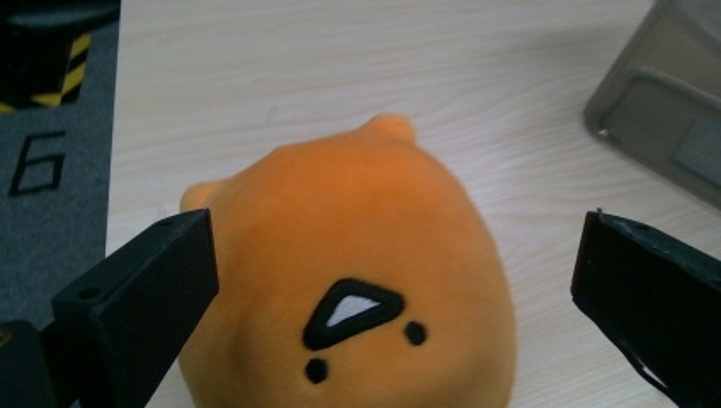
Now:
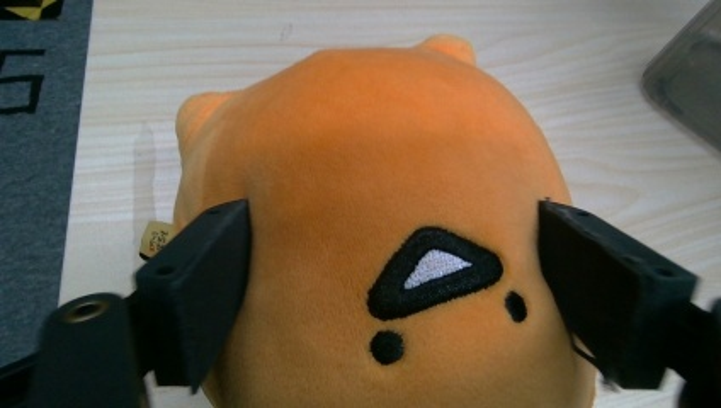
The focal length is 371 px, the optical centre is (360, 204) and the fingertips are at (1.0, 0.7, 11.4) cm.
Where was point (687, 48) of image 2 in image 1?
[623, 84]
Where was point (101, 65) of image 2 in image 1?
[122, 161]
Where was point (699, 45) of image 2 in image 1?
[635, 80]
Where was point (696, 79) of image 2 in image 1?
[632, 110]
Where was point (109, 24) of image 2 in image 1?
[127, 126]
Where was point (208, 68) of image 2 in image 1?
[208, 153]
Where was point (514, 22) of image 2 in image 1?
[467, 80]
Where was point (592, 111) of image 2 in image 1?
[541, 150]
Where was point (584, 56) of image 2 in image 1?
[531, 102]
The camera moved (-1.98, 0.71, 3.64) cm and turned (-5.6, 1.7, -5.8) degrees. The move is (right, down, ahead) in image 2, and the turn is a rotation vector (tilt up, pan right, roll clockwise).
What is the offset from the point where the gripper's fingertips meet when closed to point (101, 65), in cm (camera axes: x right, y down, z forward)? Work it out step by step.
Same point in image 1: (122, 161)
Lens distortion: small
With the camera's turn undone = (122, 161) rotated by (5.6, -1.7, 5.8) degrees = (109, 97)
Parallax in y = 97 - 65 = 32 px
Pixels from centre = 97 - 204 = -107 px
Depth = (focal length × move down - pixels from centre × move ahead) / parallax = (371 × 0.71 - (-107) × 3.64) / 32 = (263.41 - (-389.48)) / 32 = 652.89 / 32 = 20.4 cm
Right of the camera ≈ -14.5 cm
Down from the camera ≈ -7.8 cm
Offset = (right, down, depth) - fingertips = (-14.5, -7.8, 20.4) - (1.0, 0.7, 11.4) = (-15.5, -8.5, 9.0) cm
If I closed now, would that point be between the fingertips? no
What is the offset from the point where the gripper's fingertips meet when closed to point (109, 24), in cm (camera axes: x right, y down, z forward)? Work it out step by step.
Same point in image 1: (127, 126)
Lens distortion: small
With the camera's turn undone = (127, 126) rotated by (5.6, -1.7, 5.8) degrees = (116, 60)
Parallax in y = 60 - 24 = 36 px
Pixels from centre = 60 - 204 = -144 px
Depth = (focal length × move down - pixels from centre × move ahead) / parallax = (371 × 0.71 - (-144) × 3.64) / 36 = (263.41 - (-524.16)) / 36 = 787.57 / 36 = 21.9 cm
Right of the camera ≈ -15.0 cm
Down from the camera ≈ -10.8 cm
Offset = (right, down, depth) - fingertips = (-15.0, -10.8, 21.9) - (1.0, 0.7, 11.4) = (-16.0, -11.5, 10.5) cm
If I closed now, would that point be between the fingertips? no
